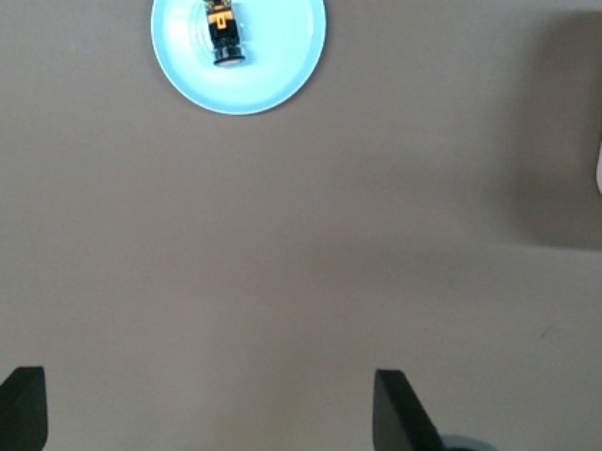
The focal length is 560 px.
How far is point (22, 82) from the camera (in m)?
0.63
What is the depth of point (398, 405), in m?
0.13
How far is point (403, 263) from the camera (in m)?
0.64
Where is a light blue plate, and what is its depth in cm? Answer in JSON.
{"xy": [279, 10], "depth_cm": 59.4}
